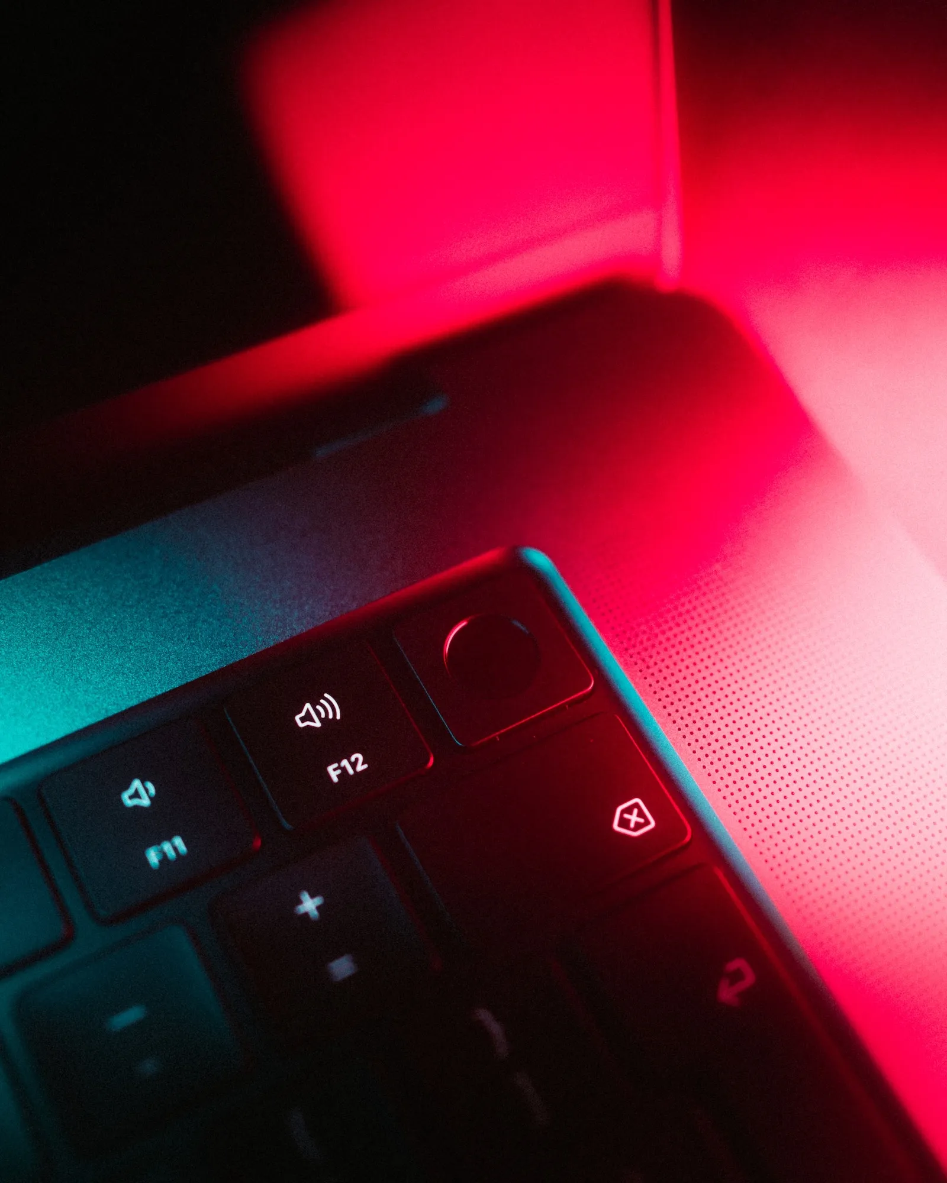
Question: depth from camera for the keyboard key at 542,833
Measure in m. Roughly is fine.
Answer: 0.11 m

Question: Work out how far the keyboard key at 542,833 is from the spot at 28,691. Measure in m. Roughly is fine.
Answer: 0.06 m

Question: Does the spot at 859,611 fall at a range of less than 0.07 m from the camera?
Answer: no

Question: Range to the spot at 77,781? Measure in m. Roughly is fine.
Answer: 0.11 m

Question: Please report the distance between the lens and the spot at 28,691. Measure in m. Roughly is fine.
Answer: 0.11 m

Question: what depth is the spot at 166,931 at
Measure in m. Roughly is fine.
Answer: 0.10 m

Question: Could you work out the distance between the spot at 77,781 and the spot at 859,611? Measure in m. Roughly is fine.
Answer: 0.09 m

